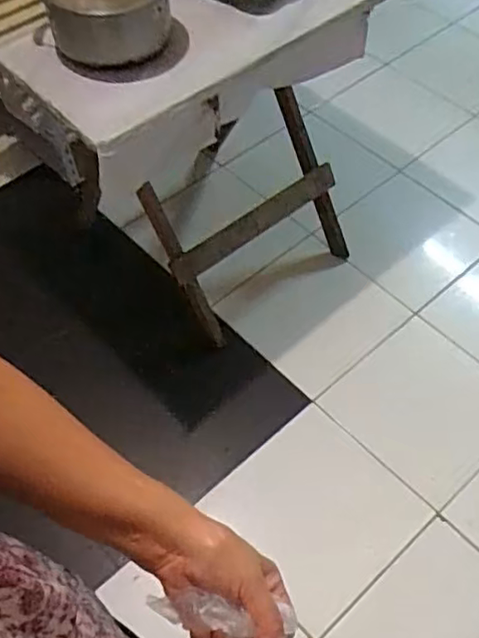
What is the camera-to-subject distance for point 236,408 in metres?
1.490

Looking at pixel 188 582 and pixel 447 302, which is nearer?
pixel 188 582

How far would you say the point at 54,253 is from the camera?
1817 millimetres

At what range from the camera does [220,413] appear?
1.487 metres

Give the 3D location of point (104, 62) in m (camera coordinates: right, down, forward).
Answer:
(-0.216, -0.408, 1.065)

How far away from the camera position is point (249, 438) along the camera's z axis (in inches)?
56.79

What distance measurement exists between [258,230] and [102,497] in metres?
1.163

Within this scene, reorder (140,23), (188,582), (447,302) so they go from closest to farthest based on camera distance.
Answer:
(188,582), (140,23), (447,302)

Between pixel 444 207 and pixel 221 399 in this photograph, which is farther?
pixel 444 207

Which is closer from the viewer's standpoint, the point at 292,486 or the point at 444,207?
the point at 292,486

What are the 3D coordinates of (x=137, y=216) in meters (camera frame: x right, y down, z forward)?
(-0.266, -0.264, 1.699)

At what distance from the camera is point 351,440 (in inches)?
56.63

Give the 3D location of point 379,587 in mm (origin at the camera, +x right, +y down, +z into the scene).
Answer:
(294, 562, 1268)

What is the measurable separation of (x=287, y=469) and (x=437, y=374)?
44.4 cm

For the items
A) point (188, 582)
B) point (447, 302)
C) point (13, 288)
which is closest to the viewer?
point (188, 582)

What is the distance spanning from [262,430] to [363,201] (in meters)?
0.856

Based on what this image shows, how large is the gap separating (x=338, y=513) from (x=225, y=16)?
102.5 centimetres

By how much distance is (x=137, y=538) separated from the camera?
453 millimetres

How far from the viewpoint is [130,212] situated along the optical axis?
1.709 meters

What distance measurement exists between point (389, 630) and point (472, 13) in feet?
6.422

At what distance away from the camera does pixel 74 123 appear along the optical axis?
100.1 cm

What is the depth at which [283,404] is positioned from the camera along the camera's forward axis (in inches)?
58.71

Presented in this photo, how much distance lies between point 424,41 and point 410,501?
1546 millimetres
